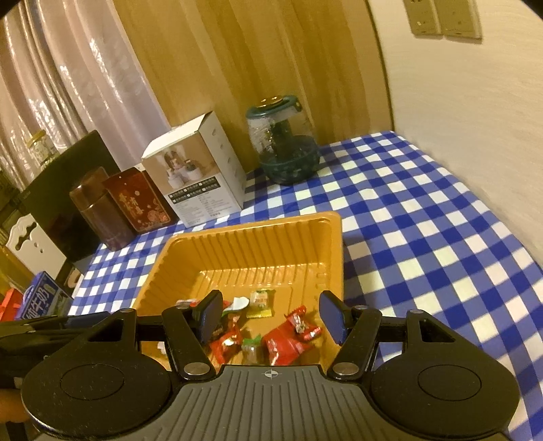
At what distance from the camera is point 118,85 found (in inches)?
42.11

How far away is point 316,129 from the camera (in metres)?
0.56

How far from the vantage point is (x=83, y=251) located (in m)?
0.82

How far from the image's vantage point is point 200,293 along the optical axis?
380 millimetres

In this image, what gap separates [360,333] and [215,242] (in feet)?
1.05

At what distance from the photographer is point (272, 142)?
0.44m

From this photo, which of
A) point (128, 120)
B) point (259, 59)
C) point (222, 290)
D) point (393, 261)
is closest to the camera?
point (393, 261)

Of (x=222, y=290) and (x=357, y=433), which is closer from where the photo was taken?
(x=357, y=433)

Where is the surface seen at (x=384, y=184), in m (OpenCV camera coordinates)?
(0.203, -0.091, 0.420)

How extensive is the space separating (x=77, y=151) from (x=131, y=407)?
975mm

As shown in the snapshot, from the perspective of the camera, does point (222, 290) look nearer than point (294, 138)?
Yes

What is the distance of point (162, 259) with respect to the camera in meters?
0.37

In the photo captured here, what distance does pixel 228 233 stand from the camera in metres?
0.36

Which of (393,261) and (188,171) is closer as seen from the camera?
(393,261)

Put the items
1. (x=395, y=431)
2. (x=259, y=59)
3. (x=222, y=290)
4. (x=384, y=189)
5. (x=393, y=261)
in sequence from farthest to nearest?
(x=259, y=59) → (x=384, y=189) → (x=222, y=290) → (x=393, y=261) → (x=395, y=431)

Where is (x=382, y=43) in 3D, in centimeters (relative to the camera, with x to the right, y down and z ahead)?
(24.9, -42.9, 40.5)

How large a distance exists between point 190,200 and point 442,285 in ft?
1.49

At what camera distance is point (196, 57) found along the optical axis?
417 millimetres

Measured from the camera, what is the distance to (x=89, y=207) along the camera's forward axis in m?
0.48

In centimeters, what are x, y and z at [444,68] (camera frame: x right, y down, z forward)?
(28.0, -27.0, 27.1)

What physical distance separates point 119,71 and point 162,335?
156.9cm

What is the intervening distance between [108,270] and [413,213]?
25.41 inches

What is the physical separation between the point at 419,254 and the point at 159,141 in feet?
1.60
